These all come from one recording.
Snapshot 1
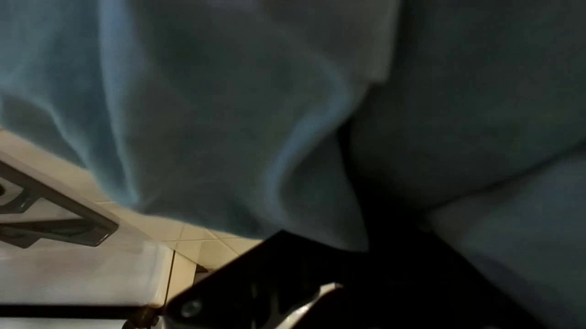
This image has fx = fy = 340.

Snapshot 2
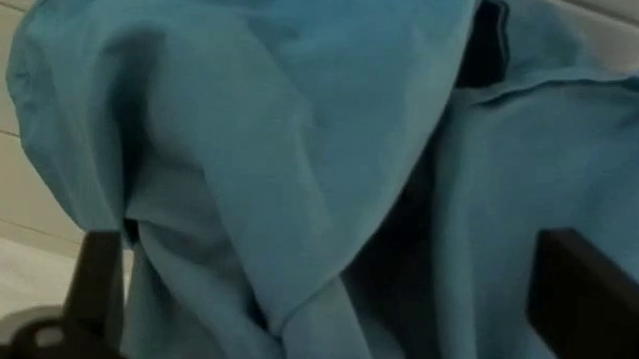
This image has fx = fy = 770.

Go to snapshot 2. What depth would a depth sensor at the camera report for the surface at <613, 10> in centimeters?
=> The surface at <613, 10> sits about 36.0 centimetres away.
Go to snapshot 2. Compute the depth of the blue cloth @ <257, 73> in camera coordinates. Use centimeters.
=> 23.2 centimetres, roughly.
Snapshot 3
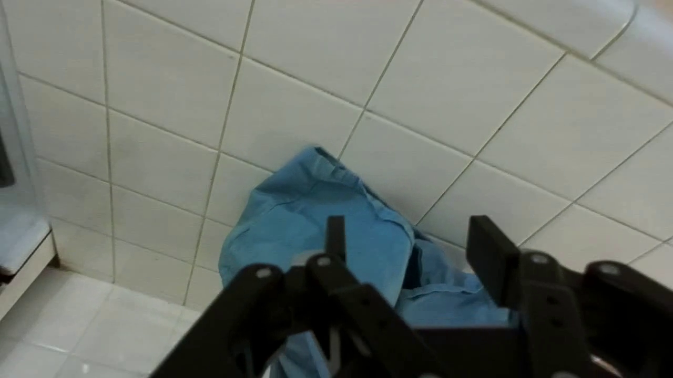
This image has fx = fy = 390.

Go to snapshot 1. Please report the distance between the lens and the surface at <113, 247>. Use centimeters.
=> It's roughly 46.7 centimetres from the lens.
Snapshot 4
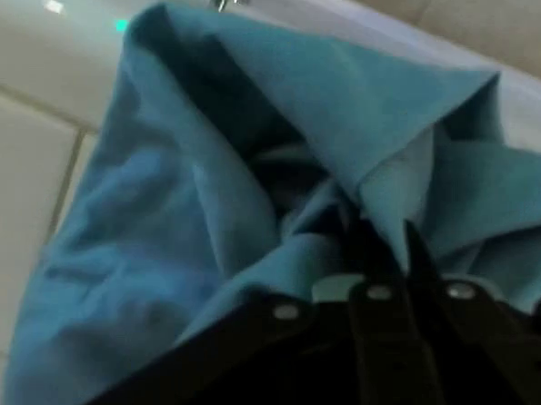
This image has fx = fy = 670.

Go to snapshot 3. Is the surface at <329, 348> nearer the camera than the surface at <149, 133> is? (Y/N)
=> Y
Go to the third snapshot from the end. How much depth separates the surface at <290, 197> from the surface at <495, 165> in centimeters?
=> I'd say 4.1 centimetres.
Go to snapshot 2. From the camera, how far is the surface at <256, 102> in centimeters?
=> About 22.8 centimetres.
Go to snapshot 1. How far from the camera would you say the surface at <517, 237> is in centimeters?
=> Roughly 7.7 centimetres from the viewpoint.
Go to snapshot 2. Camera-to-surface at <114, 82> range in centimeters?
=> Looks like 23.8 centimetres.
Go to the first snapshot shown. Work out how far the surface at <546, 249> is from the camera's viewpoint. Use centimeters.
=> Around 7.3 centimetres.
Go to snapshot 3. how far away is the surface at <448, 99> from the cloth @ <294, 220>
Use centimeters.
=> Somewhere around 18.0 centimetres.
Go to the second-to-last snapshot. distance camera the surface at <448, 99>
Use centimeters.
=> Its depth is about 31.5 centimetres.
